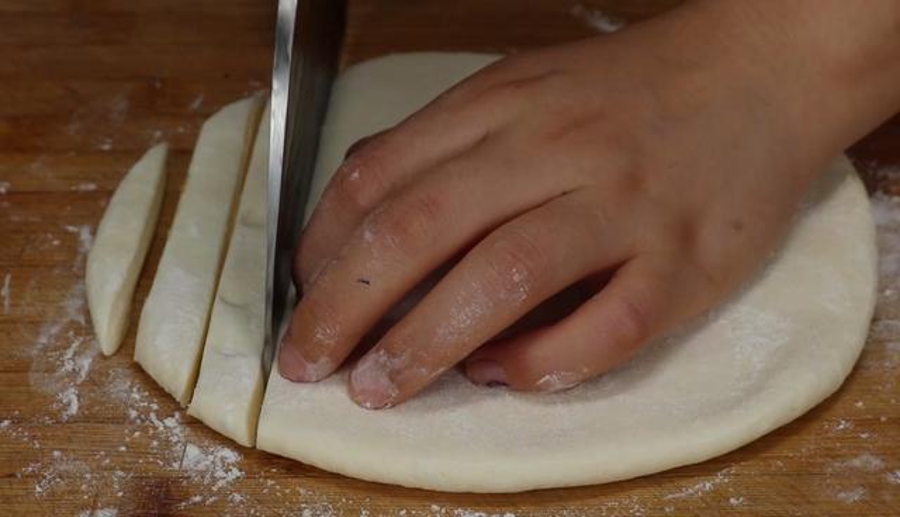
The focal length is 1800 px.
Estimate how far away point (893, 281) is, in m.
0.563
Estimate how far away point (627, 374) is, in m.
0.514
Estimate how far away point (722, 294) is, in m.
0.520
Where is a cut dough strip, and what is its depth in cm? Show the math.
Location: (238, 316)
Endpoints: (227, 434), (266, 108)
Size in the image = sqrt((266 - 227)^2 + (434 - 108)^2) = 328 px
Real size: about 9.6 cm
Distance = focal length * real size / size in the image = 1800 * 9.6 / 328 = 52.7 cm
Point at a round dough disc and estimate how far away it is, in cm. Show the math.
Location: (622, 403)
Endpoints: (272, 378), (866, 328)
Size in the image = sqrt((866 - 272)^2 + (378 - 328)^2) = 596 px
Real size: about 16.8 cm
Distance = focal length * real size / size in the image = 1800 * 16.8 / 596 = 50.7 cm
